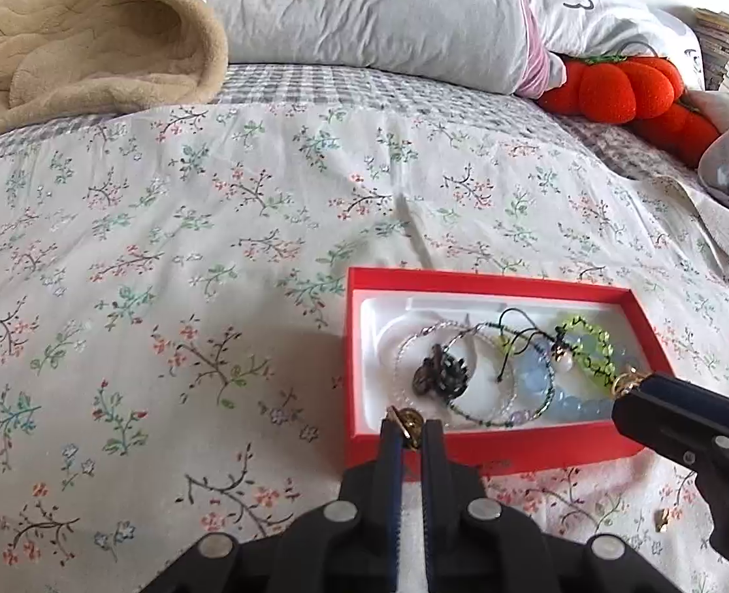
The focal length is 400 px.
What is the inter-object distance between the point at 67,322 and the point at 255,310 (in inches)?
5.31

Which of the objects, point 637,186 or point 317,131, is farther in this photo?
point 637,186

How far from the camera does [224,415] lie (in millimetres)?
189

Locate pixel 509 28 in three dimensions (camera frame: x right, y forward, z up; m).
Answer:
(0.221, 0.527, 0.452)

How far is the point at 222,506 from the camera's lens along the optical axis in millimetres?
157

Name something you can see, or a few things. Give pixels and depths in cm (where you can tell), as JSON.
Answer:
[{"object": "red box", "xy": [355, 365]}, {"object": "bedspread", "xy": [166, 287], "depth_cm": 25.0}, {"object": "green bead bracelet", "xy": [590, 339]}, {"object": "small gold earring", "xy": [407, 422]}]

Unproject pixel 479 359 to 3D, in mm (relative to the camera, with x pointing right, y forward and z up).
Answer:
(57, 195, -31)

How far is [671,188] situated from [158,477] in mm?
662

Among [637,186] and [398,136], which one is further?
[637,186]

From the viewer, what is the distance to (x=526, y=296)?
21.6cm

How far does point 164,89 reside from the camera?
36.0 centimetres

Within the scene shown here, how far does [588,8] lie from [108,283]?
3.118 feet

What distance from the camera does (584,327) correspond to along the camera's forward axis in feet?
0.679

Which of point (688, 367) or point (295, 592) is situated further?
point (688, 367)

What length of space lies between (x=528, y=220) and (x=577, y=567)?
37.5 cm

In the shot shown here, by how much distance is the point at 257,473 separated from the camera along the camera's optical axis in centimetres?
17.3

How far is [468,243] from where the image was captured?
0.323m

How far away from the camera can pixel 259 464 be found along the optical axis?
17.6 centimetres
